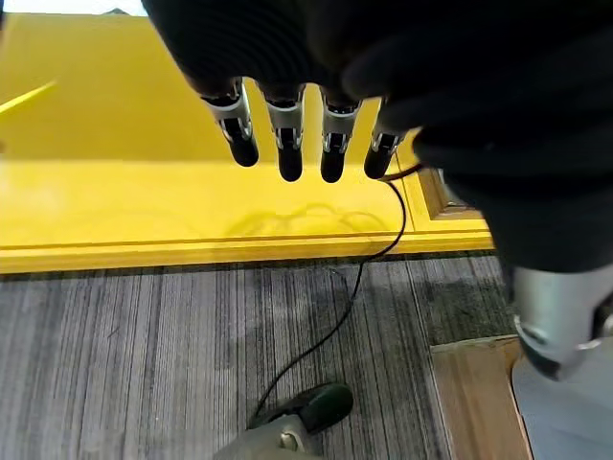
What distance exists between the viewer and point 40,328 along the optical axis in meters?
0.511

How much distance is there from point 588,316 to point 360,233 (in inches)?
13.58

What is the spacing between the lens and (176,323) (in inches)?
21.00

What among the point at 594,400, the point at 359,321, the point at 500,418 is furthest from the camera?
the point at 359,321

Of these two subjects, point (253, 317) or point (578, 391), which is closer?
point (578, 391)

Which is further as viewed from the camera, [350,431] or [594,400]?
[350,431]

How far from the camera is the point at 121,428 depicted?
470 mm

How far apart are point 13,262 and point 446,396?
685mm

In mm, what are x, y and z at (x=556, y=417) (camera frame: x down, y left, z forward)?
(197, -282, 344)

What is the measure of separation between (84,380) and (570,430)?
0.680 metres

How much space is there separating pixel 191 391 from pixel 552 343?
1.765 feet

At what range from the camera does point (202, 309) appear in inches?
21.52

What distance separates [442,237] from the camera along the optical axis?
434mm

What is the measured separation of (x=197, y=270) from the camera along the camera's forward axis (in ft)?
1.859

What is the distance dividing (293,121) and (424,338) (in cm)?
53.8

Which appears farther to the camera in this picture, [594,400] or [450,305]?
[450,305]

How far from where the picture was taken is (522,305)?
8.2 cm

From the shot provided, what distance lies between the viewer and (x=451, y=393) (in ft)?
1.746

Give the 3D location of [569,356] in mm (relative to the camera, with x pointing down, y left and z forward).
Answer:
(30, -70, 82)

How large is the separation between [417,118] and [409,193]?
1.321 ft

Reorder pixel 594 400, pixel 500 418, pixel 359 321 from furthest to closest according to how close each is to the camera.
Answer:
pixel 359 321, pixel 500 418, pixel 594 400

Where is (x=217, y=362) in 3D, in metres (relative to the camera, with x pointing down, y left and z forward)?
(0.199, 0.165, 0.516)

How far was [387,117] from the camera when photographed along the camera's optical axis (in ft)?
0.222
